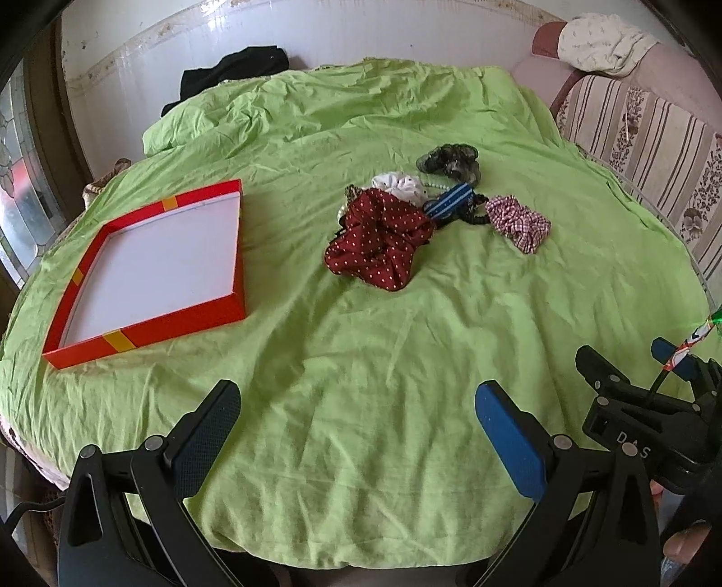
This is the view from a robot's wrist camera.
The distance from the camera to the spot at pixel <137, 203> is 40 cm.
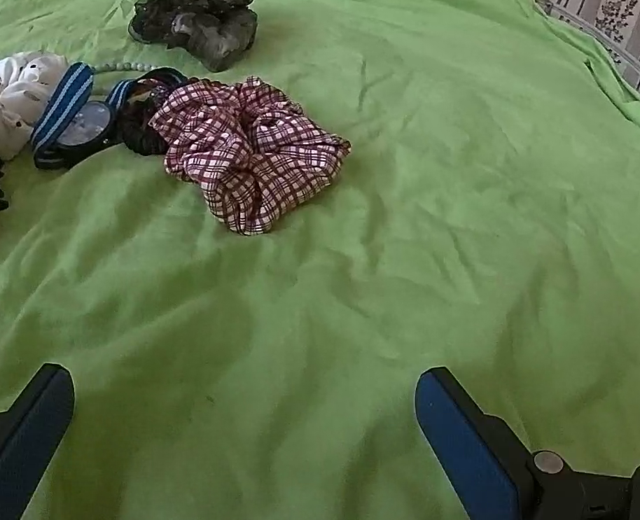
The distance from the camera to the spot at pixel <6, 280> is 14 cm.
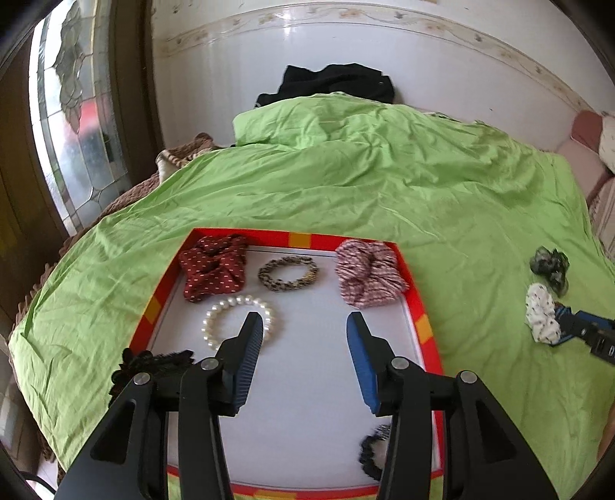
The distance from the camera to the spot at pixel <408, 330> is 22 cm.
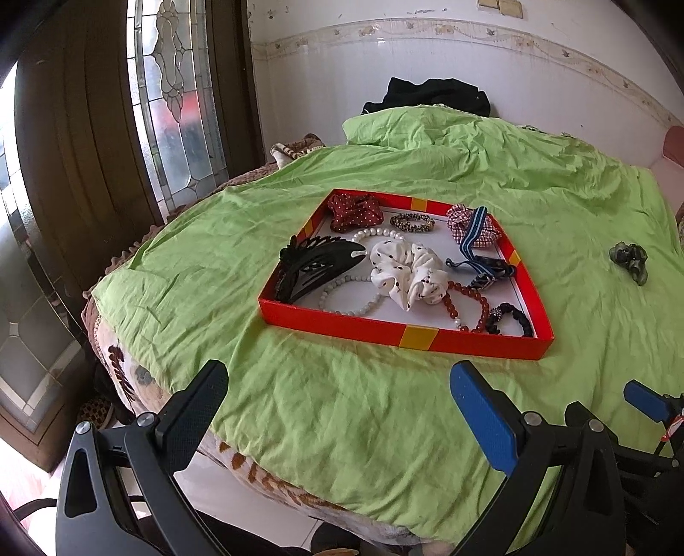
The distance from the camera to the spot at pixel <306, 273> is 25 cm.
